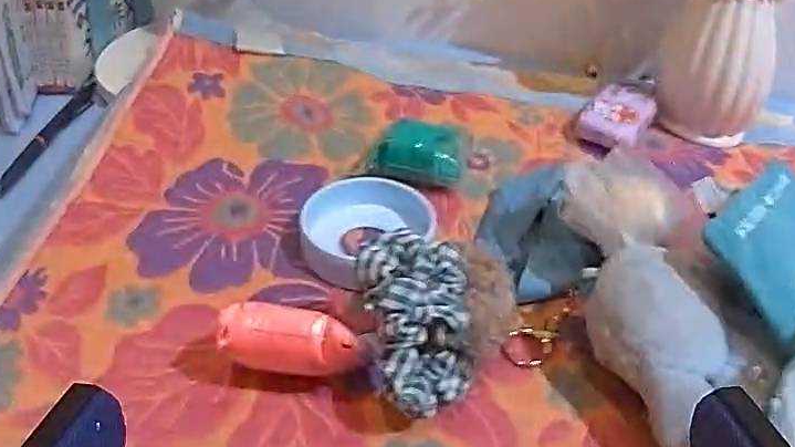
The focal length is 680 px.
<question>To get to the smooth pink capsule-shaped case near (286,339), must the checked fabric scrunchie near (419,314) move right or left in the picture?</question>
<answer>Left.</answer>
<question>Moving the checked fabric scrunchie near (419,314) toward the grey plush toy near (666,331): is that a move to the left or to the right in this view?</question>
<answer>Right.</answer>
